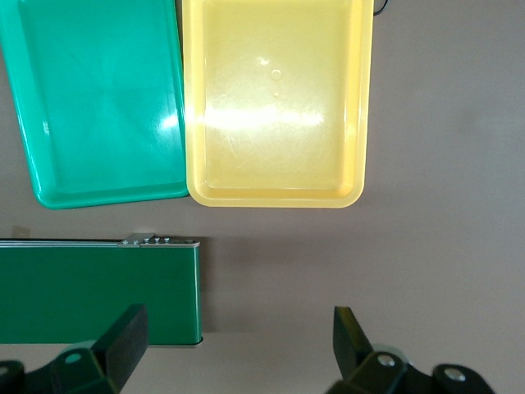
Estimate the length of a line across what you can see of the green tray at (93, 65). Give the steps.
Actual size ≈ 24.4 cm
Edge pixels: (15, 105), (182, 90)
Size in pixels = √((182 − 15)² + (105 − 90)²) = 168 px
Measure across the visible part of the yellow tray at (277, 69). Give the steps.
Actual size ≈ 26.3 cm
Edge pixels: (185, 103), (367, 103)
Size in pixels = 367 − 185 = 182 px
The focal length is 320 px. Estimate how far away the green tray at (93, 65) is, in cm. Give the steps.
Depth = focal length × actual size ÷ size in pixels = 320 × 24.4 ÷ 168 = 46.5 cm
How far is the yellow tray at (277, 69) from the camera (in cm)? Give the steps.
Depth = focal length × actual size ÷ size in pixels = 320 × 26.3 ÷ 182 = 46.2 cm
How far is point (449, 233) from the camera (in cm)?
51.4
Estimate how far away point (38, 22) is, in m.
0.465
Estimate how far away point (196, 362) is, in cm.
55.3
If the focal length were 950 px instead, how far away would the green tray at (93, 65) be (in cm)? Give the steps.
Depth = focal length × actual size ÷ size in pixels = 950 × 24.4 ÷ 168 = 138.0 cm
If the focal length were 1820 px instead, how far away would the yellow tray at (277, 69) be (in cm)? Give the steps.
Depth = focal length × actual size ÷ size in pixels = 1820 × 26.3 ÷ 182 = 263.0 cm
